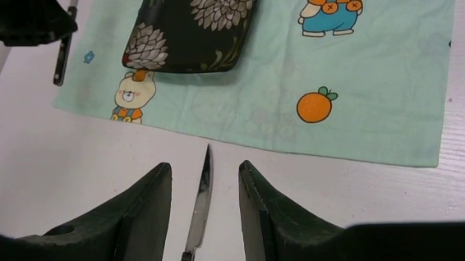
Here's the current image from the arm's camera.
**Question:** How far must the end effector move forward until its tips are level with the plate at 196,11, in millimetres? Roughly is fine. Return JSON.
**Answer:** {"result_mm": 329}

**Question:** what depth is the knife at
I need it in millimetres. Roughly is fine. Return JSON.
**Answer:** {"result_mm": 352}

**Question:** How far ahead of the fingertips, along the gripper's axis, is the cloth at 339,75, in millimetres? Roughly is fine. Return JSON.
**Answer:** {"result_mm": 166}

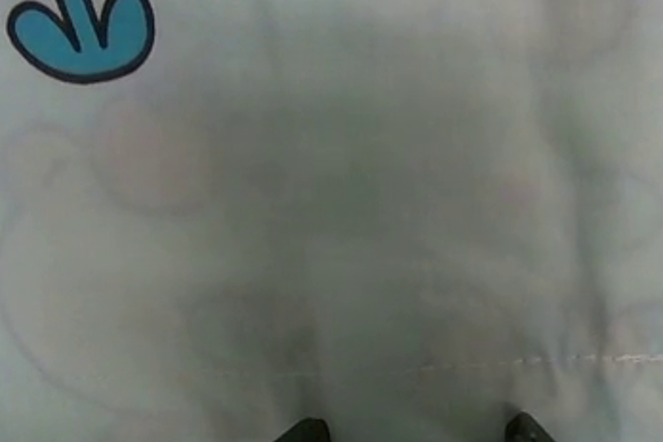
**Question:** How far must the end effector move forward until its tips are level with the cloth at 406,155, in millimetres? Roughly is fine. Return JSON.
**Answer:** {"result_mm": 28}

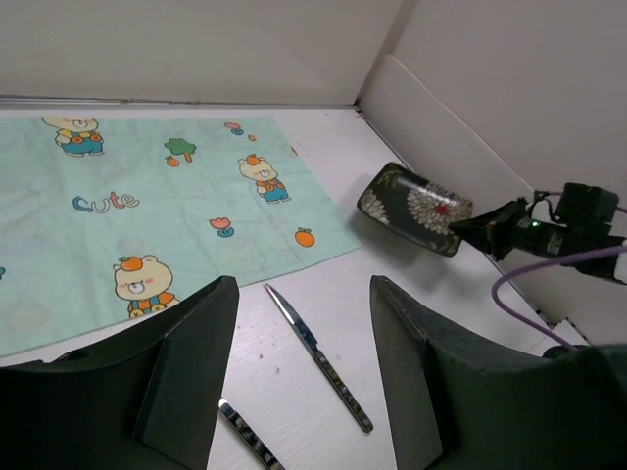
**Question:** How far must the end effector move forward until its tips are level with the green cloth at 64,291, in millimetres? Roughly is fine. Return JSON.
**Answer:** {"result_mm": 144}

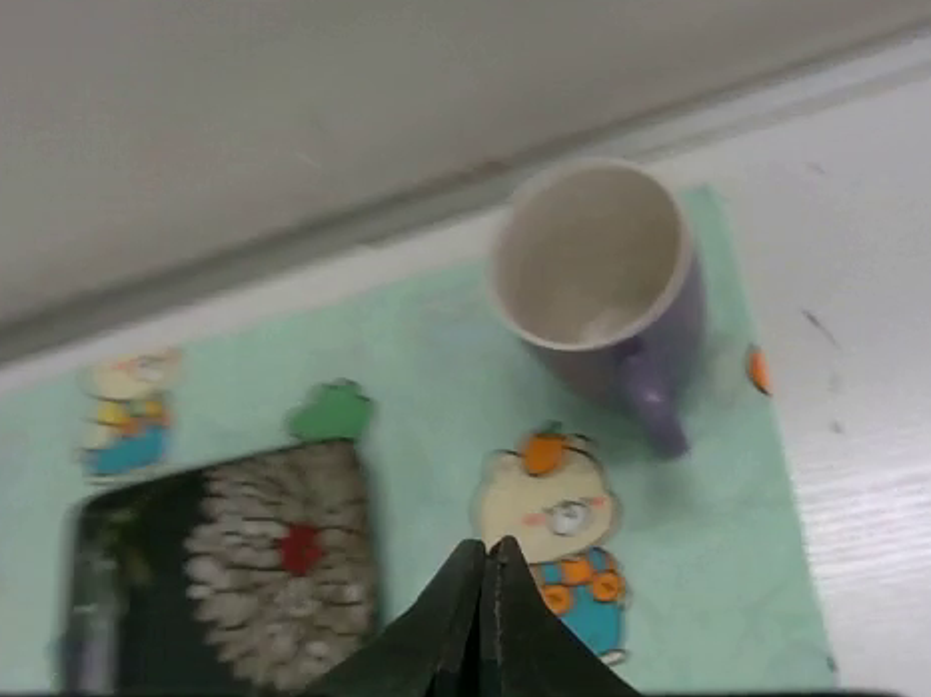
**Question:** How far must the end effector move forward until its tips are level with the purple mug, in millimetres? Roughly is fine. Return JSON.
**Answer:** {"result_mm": 212}

